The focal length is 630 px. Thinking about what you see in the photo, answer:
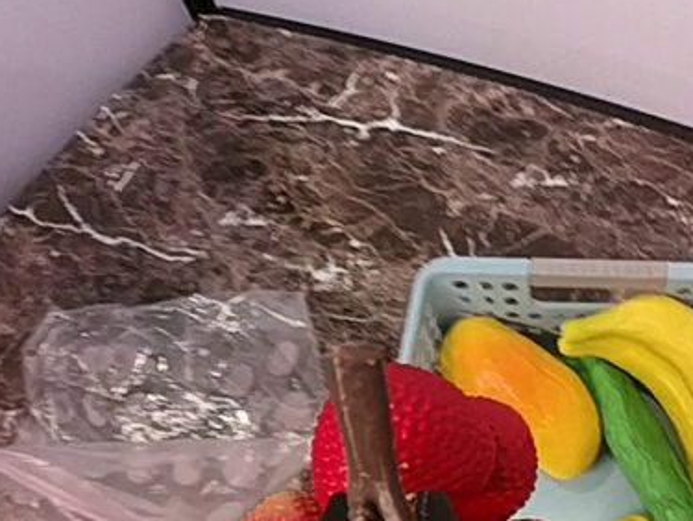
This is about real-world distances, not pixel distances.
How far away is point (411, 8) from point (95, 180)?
373mm

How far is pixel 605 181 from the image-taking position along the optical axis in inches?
18.32

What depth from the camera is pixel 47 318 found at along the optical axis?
535 millimetres

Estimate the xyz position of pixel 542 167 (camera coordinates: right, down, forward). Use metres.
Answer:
(0.158, -0.074, 0.490)

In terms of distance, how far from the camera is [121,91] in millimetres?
715

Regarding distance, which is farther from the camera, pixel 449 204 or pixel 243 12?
pixel 243 12

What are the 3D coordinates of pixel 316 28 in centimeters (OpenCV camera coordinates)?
(-3.7, -27.0, 70.6)

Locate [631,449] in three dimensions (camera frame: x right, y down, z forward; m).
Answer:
(0.155, 0.108, 0.316)

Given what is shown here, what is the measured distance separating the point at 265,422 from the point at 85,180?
362 mm

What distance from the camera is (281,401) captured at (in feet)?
1.411

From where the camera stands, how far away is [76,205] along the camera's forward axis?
0.616m

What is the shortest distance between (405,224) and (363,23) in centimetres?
28.5

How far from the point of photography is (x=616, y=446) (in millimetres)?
325

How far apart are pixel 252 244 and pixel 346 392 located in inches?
17.78

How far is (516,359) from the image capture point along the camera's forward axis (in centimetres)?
35.5

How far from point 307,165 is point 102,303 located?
221 mm

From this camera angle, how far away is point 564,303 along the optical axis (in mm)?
368

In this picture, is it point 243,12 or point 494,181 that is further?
point 243,12

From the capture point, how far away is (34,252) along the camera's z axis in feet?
1.957

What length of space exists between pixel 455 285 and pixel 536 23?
284 mm

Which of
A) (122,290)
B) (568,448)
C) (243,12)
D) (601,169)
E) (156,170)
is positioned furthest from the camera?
(243,12)

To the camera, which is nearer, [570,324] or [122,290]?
[570,324]

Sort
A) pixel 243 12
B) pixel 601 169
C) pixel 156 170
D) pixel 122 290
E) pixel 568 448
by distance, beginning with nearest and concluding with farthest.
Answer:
pixel 568 448 < pixel 601 169 < pixel 122 290 < pixel 156 170 < pixel 243 12
